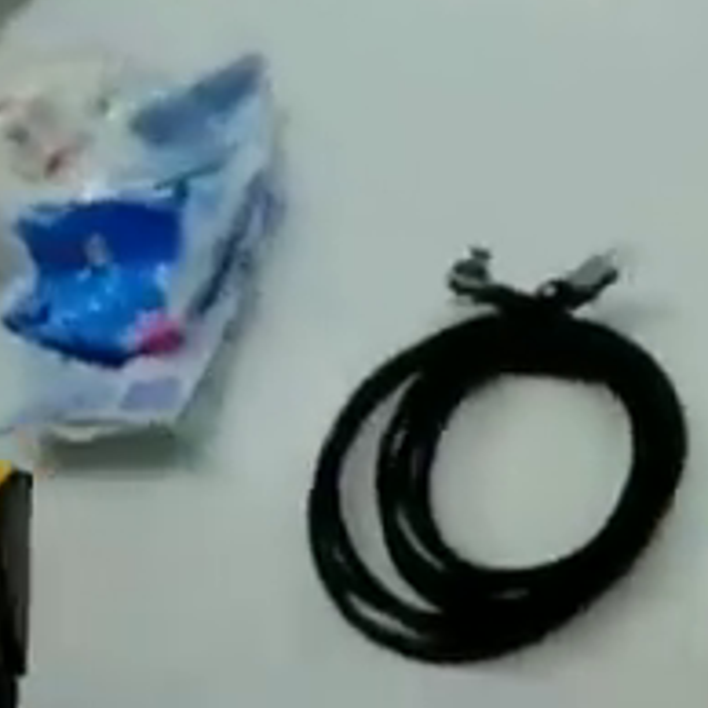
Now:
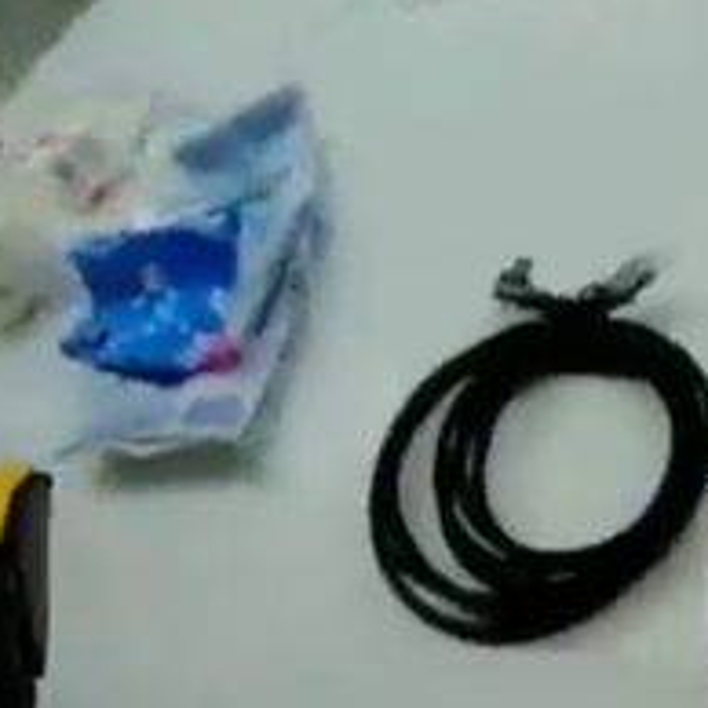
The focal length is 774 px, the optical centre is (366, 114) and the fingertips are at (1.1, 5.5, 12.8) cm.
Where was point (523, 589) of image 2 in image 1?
[469, 607]
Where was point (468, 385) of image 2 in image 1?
[416, 382]
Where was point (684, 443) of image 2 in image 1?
[646, 453]
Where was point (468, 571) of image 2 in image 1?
[411, 584]
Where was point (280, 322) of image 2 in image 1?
[227, 301]
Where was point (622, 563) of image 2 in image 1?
[579, 583]
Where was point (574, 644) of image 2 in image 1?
[522, 666]
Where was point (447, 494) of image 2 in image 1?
[390, 500]
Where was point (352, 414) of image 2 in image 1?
[296, 403]
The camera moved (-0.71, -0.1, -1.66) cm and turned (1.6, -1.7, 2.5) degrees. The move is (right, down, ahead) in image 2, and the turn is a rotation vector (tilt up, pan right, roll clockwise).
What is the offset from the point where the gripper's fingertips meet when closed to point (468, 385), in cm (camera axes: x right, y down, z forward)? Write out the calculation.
Match in image 1: (416, 382)
Lens distortion: too large to triangulate
Depth by eye ≈ 24.8 cm
Right of the camera ≈ 3.4 cm
Down from the camera ≈ 9.1 cm
From the fingertips = (right, down, depth) − fingertips = (3.4, 9.1, 24.8) − (1.1, 5.5, 12.8) = (2.3, 3.6, 12.0) cm
Is that point where the fingertips would close? no
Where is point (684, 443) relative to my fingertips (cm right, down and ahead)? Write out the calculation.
Match in image 1: (646, 453)
Lens distortion: too large to triangulate
Depth by eye ≈ 18.6 cm
Right of the camera ≈ 8.7 cm
Down from the camera ≈ 9.0 cm
From the fingertips = (right, down, depth) − fingertips = (8.7, 9.0, 18.6) − (1.1, 5.5, 12.8) = (7.6, 3.5, 5.8) cm
Is that point where the fingertips would close? no
